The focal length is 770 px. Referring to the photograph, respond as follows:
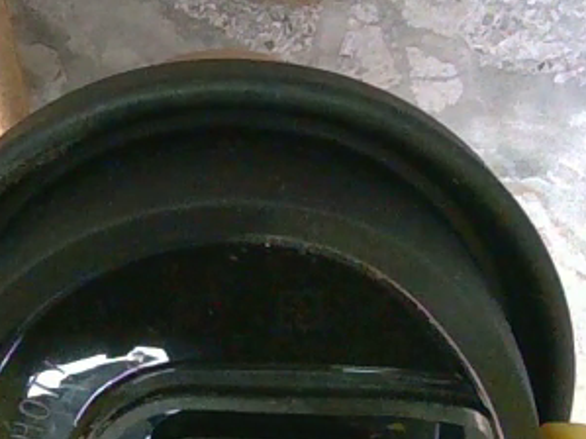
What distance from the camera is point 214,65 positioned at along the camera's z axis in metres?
0.085

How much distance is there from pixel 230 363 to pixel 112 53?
10.7 centimetres

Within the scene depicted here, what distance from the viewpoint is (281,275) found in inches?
3.16

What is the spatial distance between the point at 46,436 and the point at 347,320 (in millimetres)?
36

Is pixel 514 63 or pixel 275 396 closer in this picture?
pixel 275 396

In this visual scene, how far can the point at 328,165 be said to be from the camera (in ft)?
0.279

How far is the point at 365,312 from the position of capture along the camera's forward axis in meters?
0.082

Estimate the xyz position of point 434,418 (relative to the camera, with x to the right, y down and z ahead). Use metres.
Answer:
(0.015, 0.021, 0.085)

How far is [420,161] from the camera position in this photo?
9.1 cm

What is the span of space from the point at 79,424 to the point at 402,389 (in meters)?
0.036

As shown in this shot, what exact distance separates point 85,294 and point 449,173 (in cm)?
4.4

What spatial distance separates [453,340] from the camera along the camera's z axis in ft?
0.273

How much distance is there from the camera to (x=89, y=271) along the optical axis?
0.077 meters

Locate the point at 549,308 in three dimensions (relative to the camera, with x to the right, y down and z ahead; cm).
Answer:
(3.2, 1.1, 9.9)

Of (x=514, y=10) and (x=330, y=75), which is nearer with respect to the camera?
(x=330, y=75)

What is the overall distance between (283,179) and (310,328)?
0.053 ft

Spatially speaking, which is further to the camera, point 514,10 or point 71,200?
point 514,10

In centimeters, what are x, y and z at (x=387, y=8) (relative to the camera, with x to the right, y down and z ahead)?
(2.1, -4.8, 17.2)

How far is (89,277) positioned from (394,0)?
0.386 feet

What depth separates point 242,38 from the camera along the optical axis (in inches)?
6.76

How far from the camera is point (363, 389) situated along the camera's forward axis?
8.4 cm
